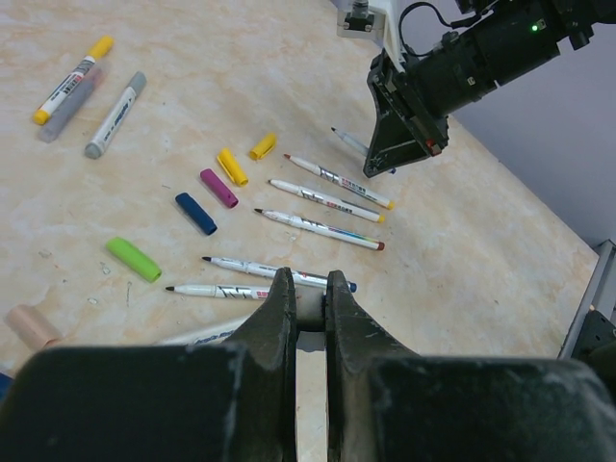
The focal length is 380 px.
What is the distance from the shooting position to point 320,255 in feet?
1.16

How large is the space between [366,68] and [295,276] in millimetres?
445

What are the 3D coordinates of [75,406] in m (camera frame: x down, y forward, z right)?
(0.015, 0.031, -0.020)

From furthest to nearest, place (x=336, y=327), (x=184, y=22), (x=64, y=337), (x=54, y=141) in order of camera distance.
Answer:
(x=184, y=22) → (x=54, y=141) → (x=64, y=337) → (x=336, y=327)

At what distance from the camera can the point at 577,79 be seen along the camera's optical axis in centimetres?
56.7

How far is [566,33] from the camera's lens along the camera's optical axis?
27.5 centimetres

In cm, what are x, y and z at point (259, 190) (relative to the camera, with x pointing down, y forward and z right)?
(-4.1, 36.8, -5.2)

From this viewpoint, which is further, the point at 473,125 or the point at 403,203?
the point at 473,125

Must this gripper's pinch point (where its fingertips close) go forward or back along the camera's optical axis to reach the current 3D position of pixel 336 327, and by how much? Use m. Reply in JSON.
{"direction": "back", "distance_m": 0.061}

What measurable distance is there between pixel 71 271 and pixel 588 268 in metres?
0.64

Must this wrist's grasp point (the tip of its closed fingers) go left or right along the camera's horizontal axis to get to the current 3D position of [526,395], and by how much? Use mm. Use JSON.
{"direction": "right", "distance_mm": 17}

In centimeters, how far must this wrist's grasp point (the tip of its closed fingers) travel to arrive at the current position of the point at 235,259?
17.6

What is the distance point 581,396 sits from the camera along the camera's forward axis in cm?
3.1

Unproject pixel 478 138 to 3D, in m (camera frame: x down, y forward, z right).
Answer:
(-0.172, 0.689, 0.306)

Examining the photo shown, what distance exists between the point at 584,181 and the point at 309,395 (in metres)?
0.59

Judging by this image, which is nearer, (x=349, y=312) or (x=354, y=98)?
(x=349, y=312)

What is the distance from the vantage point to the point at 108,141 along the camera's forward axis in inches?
12.69

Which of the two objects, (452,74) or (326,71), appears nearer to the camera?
(452,74)

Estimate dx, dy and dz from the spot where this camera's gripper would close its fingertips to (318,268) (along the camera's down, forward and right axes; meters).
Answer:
(0.014, 0.193, 0.004)

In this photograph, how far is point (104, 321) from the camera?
24.5cm

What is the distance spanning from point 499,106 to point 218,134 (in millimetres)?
506

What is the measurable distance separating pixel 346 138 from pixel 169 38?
0.25 m

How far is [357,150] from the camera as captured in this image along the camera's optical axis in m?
0.47

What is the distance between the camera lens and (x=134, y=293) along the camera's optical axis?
26.3 centimetres

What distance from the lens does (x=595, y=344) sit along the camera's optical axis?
1.428ft

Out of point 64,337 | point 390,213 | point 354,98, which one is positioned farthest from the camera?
point 354,98
